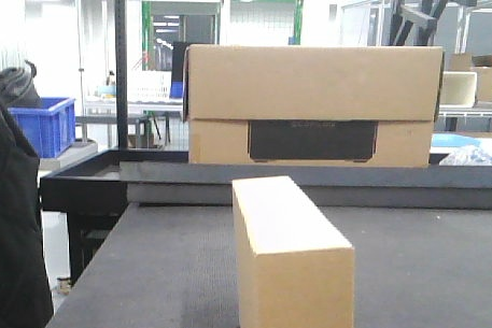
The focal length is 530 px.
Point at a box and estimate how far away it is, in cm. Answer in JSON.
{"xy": [265, 104], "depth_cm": 99.4}
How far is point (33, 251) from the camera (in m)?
0.953
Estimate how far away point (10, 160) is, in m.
0.935
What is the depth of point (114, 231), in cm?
89.0
